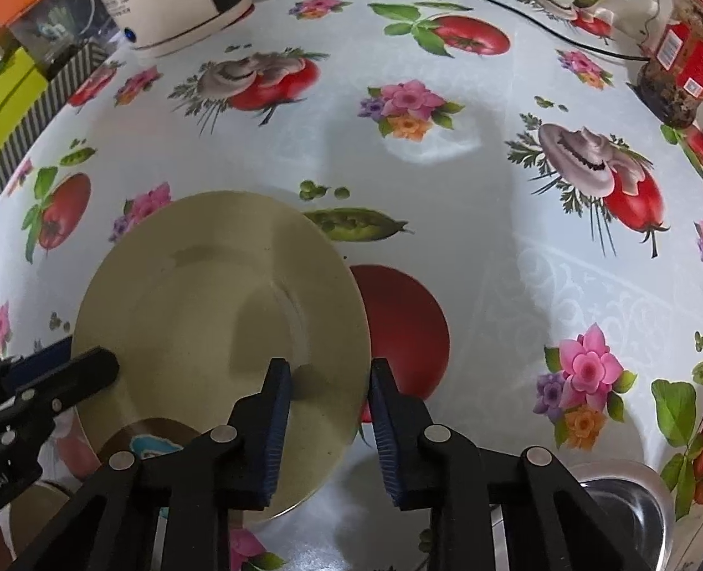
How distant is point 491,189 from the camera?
15.7 cm

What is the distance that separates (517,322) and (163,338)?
0.517ft

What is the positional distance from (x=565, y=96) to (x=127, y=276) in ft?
0.96

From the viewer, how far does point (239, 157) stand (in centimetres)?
17.8

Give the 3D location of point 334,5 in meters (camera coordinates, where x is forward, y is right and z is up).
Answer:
(0.234, -0.009, 0.255)

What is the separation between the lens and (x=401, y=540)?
11.1cm

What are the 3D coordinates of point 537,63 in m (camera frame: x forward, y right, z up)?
(0.191, 0.146, 0.166)

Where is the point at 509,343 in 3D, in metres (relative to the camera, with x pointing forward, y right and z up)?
(0.134, 0.068, -0.025)

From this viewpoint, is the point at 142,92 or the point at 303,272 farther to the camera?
the point at 142,92

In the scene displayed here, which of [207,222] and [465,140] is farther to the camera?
[465,140]

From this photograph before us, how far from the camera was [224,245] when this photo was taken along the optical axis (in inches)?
5.49

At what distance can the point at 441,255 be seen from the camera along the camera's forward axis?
149mm

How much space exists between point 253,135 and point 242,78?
6.8cm

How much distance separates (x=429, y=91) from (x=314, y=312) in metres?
0.15

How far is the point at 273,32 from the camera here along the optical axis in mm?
225

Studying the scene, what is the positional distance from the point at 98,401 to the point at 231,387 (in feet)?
0.24

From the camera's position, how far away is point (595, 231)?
14.5 centimetres

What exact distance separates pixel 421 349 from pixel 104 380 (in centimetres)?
14.2

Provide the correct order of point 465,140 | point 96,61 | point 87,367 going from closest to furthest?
1. point 87,367
2. point 465,140
3. point 96,61

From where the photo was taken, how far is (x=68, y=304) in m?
0.16

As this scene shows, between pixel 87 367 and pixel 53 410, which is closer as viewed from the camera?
pixel 53 410

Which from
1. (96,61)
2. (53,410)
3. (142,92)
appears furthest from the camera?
(96,61)

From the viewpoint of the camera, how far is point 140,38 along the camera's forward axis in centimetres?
21.6
